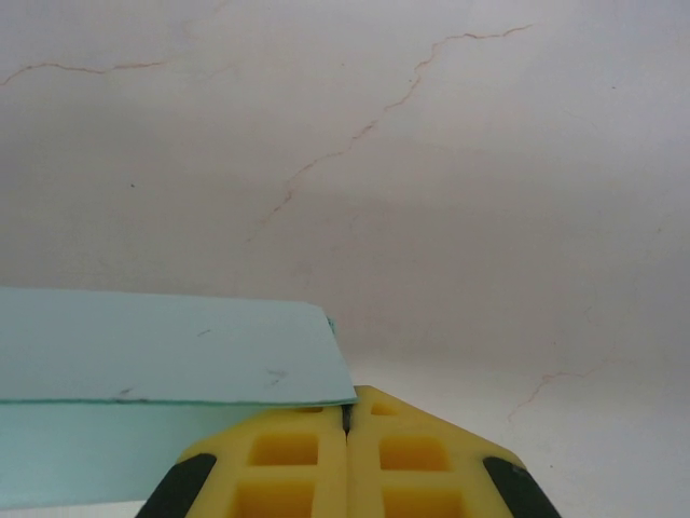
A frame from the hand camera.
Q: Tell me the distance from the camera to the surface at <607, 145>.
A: ~0.259 meters
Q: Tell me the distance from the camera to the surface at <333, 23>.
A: ~0.258 meters
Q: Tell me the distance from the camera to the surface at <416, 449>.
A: ~0.071 meters
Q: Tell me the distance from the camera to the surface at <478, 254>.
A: ~0.230 meters
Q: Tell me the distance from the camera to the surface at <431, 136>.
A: ~0.246 meters
